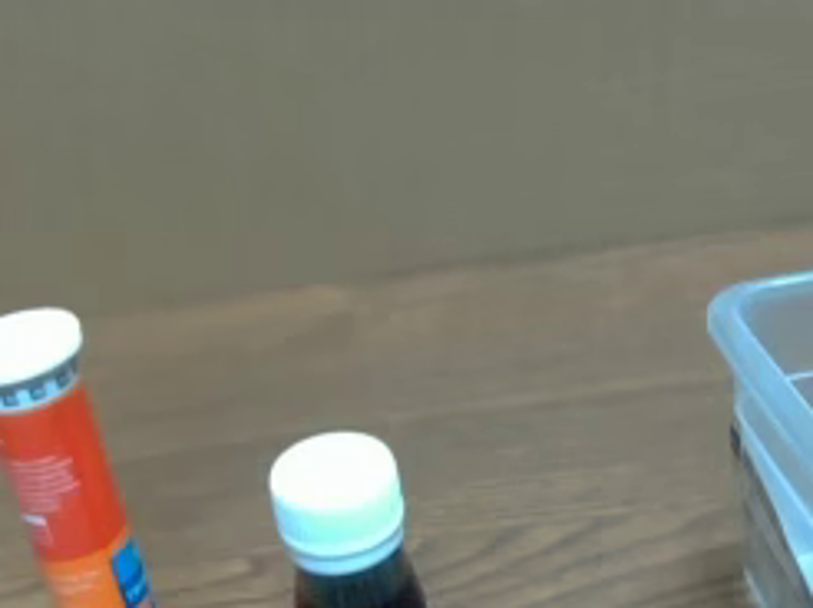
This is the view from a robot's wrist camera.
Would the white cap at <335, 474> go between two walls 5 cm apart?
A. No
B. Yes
B.
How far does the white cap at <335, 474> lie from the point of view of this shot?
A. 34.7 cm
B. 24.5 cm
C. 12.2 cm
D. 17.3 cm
B.
